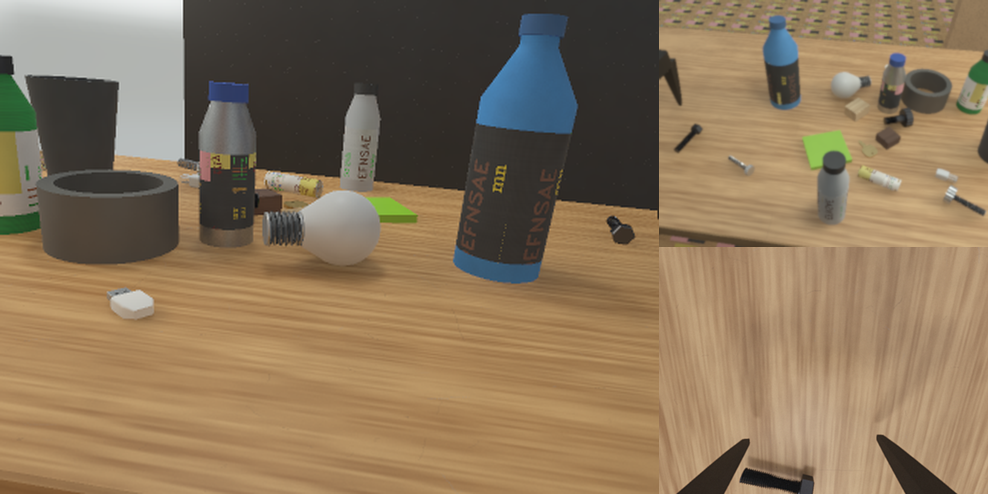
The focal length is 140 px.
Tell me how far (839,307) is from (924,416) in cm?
11.9

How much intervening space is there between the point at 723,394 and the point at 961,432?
21.4 cm

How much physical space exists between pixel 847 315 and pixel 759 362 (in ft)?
0.262

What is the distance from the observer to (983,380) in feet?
0.393

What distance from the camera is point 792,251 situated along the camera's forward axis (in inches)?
3.74

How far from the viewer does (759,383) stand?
0.386ft

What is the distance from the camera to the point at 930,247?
96 millimetres

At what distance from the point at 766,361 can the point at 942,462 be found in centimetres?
18.7

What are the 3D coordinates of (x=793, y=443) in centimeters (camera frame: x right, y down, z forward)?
(-2.9, 6.9, 13.2)

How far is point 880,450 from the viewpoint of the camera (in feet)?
0.443

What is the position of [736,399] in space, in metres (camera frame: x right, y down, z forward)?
(-0.077, 0.025, 0.121)

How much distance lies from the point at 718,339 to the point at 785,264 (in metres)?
0.077

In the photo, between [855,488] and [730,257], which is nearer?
[730,257]

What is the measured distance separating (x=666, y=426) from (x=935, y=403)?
0.797ft

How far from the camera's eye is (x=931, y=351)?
113mm

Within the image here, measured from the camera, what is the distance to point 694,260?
0.095 metres

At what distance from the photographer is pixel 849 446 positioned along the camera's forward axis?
0.133 meters

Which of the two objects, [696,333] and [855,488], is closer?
[696,333]

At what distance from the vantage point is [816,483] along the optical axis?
14.3 cm

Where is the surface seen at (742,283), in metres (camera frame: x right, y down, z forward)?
(-0.060, -0.064, 0.099)
